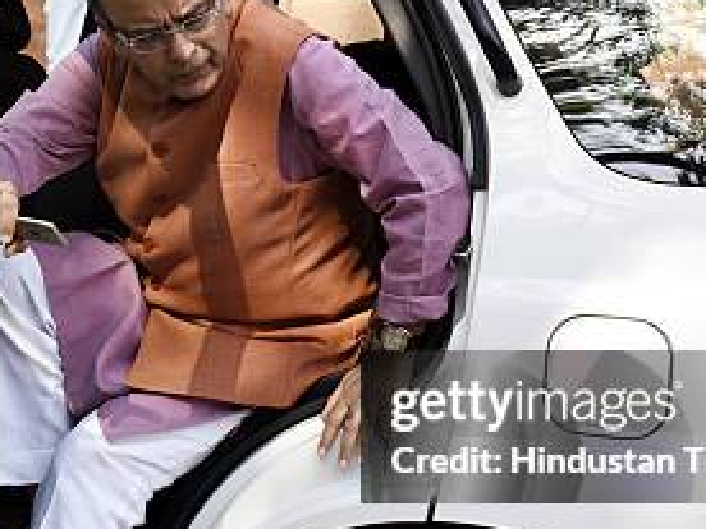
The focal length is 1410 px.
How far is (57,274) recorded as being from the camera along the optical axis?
268 centimetres

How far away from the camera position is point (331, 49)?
249 centimetres

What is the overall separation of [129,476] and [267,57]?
0.79 metres

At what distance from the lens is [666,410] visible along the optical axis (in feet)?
7.03

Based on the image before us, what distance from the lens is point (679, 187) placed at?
7.31ft

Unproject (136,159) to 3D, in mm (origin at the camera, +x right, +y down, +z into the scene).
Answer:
(-403, -196, 2607)

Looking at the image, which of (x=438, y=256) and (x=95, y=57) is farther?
(x=95, y=57)

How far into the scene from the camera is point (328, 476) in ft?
7.52

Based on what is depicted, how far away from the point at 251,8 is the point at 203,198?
14.0 inches

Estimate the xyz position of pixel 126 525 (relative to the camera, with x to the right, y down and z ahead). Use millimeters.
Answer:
(-399, 461, 2462)

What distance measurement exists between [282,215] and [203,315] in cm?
24

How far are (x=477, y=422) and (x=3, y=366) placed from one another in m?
0.94

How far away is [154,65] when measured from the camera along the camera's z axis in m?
2.48

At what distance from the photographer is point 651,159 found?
2266mm

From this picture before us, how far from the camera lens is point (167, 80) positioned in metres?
2.51

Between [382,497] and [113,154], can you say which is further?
[113,154]

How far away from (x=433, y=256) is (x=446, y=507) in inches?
15.5

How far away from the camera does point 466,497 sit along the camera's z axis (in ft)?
7.24

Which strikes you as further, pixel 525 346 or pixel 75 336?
pixel 75 336

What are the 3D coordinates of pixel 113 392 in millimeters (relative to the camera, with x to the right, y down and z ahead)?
(-454, 243, 2650)

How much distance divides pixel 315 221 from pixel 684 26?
695 mm
